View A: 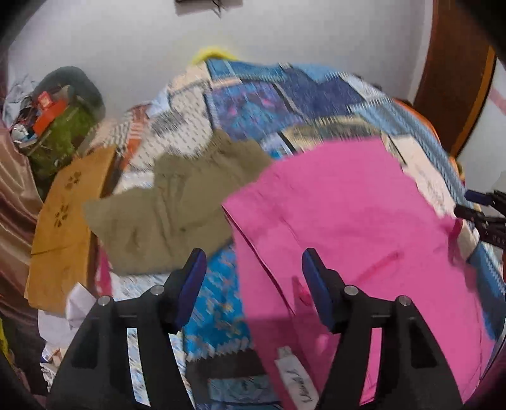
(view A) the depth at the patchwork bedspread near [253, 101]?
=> 17.4 inches
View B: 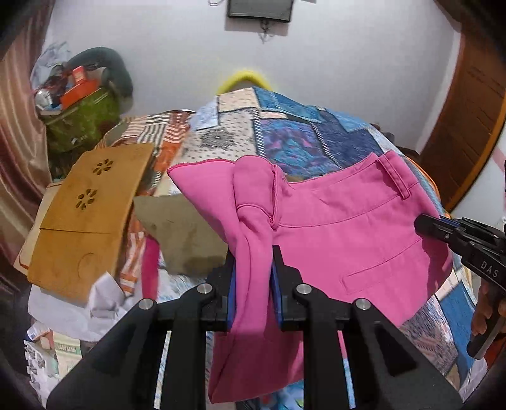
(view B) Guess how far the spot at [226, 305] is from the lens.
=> 2.7 inches
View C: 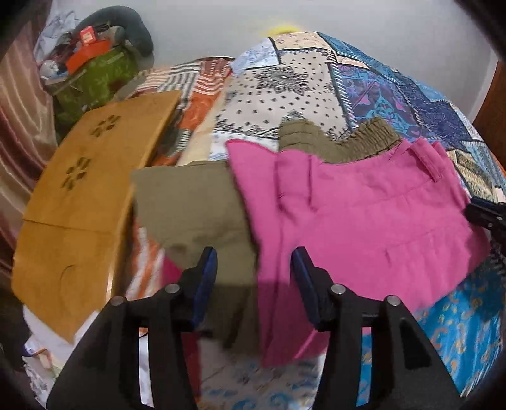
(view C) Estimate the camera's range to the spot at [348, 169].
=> 6.9 inches
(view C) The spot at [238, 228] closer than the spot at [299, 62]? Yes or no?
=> yes
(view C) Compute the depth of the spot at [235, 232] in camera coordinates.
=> 5.0 inches
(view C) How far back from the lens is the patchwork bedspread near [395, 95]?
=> 11.3 inches
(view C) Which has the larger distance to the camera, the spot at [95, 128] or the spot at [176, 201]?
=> the spot at [95, 128]
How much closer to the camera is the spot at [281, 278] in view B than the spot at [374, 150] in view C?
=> 4.5 inches
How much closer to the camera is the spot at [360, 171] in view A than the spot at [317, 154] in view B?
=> 11.5 inches
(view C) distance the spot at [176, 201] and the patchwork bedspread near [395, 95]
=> 18.2 inches
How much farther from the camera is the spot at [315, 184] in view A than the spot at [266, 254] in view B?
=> 4.6 inches
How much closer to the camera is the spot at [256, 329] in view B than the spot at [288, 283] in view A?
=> 2.8 inches
